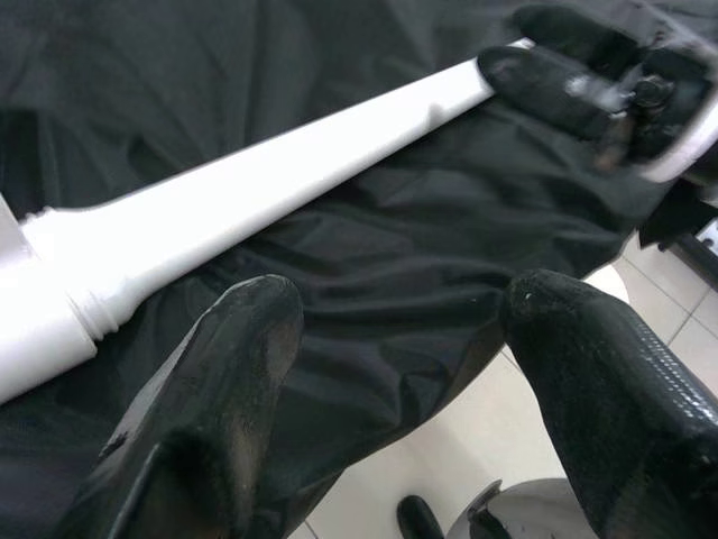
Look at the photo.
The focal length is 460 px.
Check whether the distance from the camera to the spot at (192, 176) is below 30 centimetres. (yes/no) yes
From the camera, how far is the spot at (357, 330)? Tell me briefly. Roughly 19.8 centimetres.
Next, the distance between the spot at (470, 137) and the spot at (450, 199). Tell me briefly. ~5.2 centimetres
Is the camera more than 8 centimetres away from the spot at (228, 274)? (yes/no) yes
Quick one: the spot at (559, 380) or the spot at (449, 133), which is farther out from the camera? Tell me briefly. Farther: the spot at (449, 133)
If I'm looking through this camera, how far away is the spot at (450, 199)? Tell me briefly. Approximately 24.6 centimetres.
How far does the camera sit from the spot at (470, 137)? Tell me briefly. Somewhere near 27.3 centimetres.
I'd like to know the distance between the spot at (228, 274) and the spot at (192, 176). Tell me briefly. Just about 4.3 centimetres.
